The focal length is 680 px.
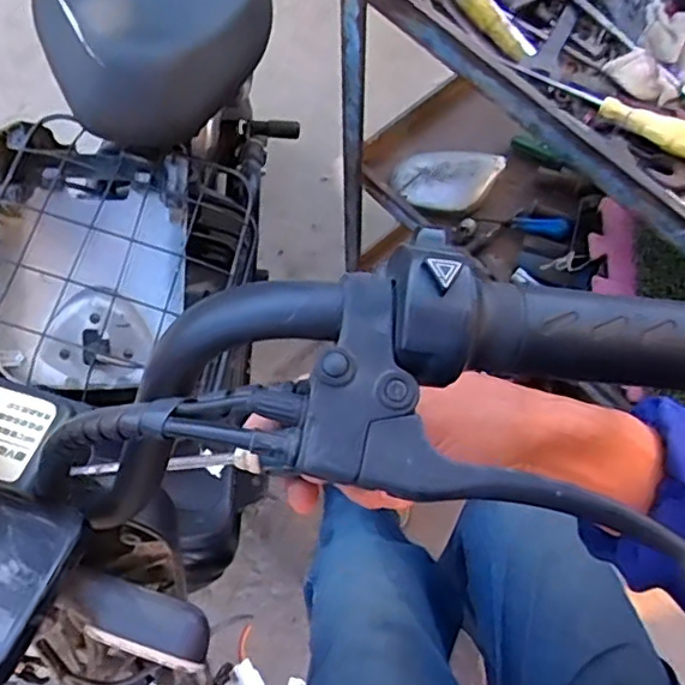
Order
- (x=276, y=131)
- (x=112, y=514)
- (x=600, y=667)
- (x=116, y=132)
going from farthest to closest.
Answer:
1. (x=276, y=131)
2. (x=116, y=132)
3. (x=600, y=667)
4. (x=112, y=514)

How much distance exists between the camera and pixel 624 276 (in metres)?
0.837

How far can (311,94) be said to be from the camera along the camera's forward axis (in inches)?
58.39

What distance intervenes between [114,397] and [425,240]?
0.611 m

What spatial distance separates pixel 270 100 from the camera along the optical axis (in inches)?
55.53

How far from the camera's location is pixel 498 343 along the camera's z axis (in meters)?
0.250

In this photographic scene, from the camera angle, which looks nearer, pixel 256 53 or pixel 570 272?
pixel 256 53

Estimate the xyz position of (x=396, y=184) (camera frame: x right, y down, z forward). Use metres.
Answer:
(0.072, -0.212, 0.915)

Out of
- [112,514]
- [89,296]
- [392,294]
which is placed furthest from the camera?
[89,296]

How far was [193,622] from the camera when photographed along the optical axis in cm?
32.1

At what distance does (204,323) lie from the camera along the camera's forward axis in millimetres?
252

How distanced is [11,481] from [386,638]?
397 mm

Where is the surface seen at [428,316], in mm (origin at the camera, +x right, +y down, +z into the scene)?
(31, -9, 240)

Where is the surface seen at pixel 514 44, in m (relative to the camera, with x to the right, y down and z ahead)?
(0.160, -0.277, 0.638)

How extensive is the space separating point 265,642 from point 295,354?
1.578 feet

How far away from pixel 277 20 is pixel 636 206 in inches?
47.08

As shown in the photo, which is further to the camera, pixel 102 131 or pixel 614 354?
pixel 102 131

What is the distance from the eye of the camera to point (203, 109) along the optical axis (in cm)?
68.3

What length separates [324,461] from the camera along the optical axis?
220mm

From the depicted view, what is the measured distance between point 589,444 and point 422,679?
1.131 ft

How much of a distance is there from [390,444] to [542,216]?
76.4cm

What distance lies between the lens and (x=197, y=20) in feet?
2.212

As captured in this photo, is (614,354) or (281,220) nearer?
(614,354)
